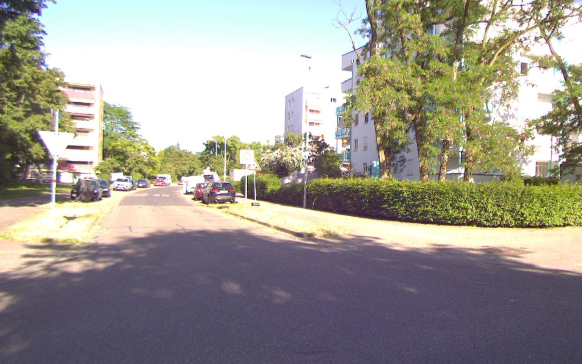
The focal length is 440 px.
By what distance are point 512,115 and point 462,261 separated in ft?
100

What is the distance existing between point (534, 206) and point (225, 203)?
1786 centimetres

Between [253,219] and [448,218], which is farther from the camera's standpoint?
[253,219]

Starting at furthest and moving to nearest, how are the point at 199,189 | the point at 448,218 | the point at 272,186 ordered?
1. the point at 199,189
2. the point at 272,186
3. the point at 448,218

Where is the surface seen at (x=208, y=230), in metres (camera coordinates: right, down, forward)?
(-2.53, 1.44, 13.74)

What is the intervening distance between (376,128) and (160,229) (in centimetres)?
1216

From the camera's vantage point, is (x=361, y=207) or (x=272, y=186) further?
(x=272, y=186)

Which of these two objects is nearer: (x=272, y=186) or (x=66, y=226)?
(x=66, y=226)

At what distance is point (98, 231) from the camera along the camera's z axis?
1340 cm

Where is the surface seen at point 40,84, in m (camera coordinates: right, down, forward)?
(-21.88, -8.25, 40.17)

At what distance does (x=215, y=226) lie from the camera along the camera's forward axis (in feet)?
48.9

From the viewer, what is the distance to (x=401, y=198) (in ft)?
55.8

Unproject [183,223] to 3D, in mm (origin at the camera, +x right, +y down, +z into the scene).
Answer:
(-3646, 1377, 15276)

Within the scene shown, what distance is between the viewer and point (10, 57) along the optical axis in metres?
16.2

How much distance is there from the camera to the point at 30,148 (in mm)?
37654

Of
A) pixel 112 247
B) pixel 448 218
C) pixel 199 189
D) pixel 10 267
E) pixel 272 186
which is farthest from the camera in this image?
pixel 199 189

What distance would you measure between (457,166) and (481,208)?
1846cm

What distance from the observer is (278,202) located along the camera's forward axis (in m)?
28.5

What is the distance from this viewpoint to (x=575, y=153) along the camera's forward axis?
27.6 metres

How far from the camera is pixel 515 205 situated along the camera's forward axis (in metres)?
15.0

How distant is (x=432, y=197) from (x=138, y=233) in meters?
10.1

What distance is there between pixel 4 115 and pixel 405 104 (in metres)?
34.6

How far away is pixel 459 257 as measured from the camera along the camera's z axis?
379 inches
